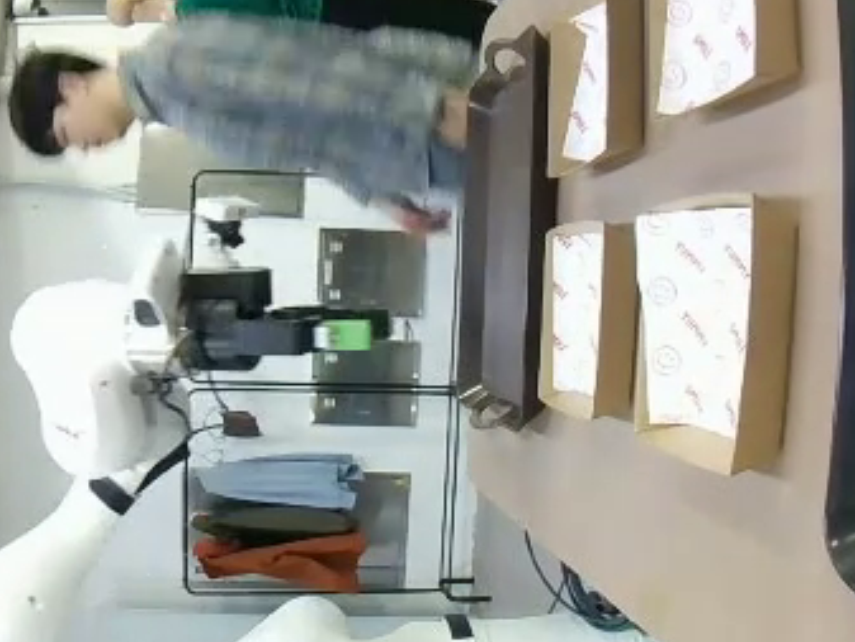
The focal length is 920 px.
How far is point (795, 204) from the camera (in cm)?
42.8
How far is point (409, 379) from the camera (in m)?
4.30
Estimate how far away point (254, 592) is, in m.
4.16
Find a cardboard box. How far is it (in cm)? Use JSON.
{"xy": [607, 397], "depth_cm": 64.5}
